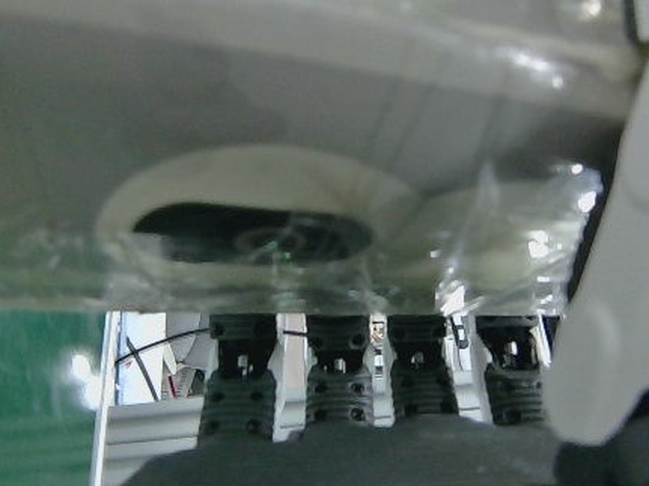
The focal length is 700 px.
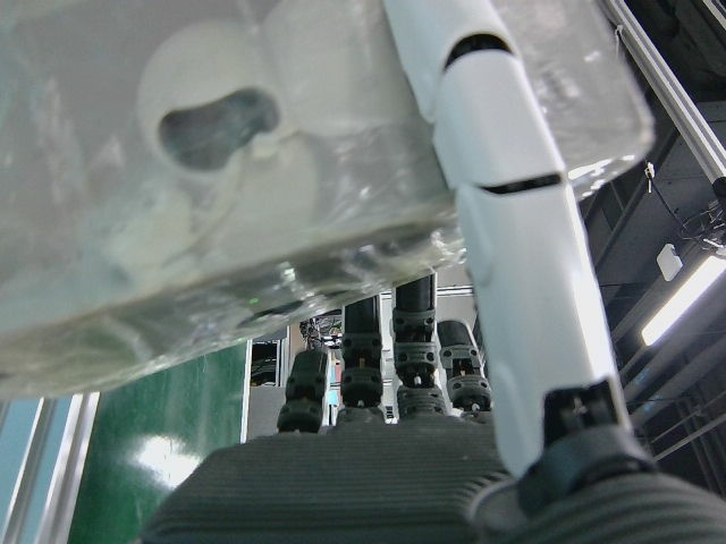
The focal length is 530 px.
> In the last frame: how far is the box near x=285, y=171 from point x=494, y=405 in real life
About 10.9 cm, straight-line.
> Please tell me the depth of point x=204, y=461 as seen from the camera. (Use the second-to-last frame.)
The depth is 12.1 cm.
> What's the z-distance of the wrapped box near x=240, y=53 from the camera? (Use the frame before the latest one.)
That's 9.8 cm.
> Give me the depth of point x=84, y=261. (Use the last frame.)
Depth: 17.7 cm.
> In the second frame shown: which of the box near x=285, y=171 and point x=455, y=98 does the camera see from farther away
The box near x=285, y=171 is more distant.
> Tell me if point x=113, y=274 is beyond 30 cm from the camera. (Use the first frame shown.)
no
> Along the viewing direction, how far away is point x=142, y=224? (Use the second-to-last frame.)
Around 14.2 cm.
